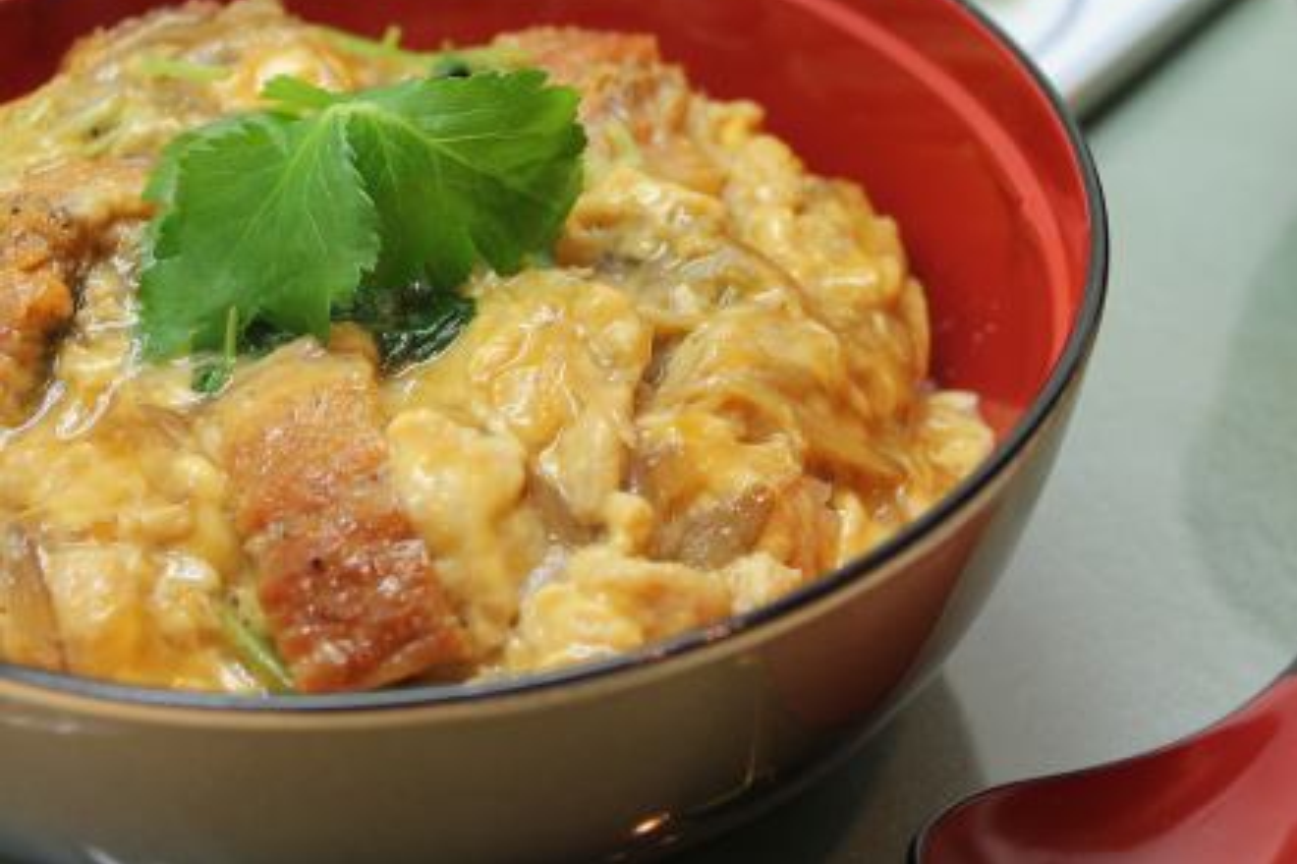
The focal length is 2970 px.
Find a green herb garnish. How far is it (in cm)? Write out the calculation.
Position in the image: (352, 201)
Endpoints: (145, 266), (582, 131)
Span in the image = √((582 - 145)² + (266 - 131)²) = 457 px
True span ≈ 4.9 cm
Distance = focal length × true span / span in the image = 2970 × 4.9 / 457 = 31.8 cm
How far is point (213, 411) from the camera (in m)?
0.31
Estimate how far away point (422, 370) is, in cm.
31.7
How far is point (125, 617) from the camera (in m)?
0.29
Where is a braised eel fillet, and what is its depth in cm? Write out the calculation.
Position in the image: (331, 526)
Endpoints: (275, 358), (384, 682)
Span in the image = √((384 - 275)² + (682 - 358)²) = 342 px
True span ≈ 3.4 cm
Distance = focal length × true span / span in the image = 2970 × 3.4 / 342 = 29.5 cm
